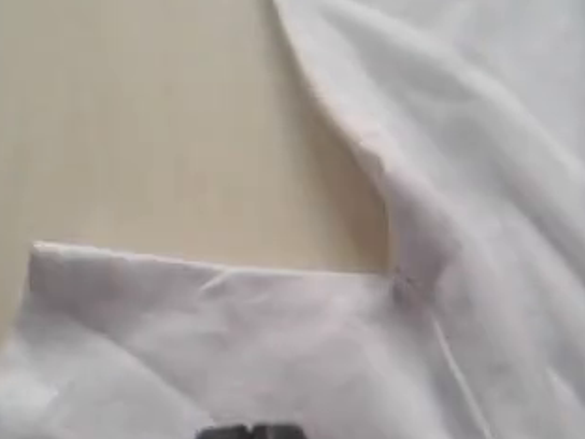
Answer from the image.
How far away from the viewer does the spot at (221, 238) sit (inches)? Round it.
The spot at (221, 238) sits about 9 in away.
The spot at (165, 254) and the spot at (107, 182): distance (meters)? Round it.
Approximately 0.03 m.
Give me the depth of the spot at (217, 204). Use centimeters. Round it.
Close to 22 cm.
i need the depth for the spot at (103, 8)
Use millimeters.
Its depth is about 252 mm.
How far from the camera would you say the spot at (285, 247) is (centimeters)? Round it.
The camera is 21 cm from the spot at (285, 247).
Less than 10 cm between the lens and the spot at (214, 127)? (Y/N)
N
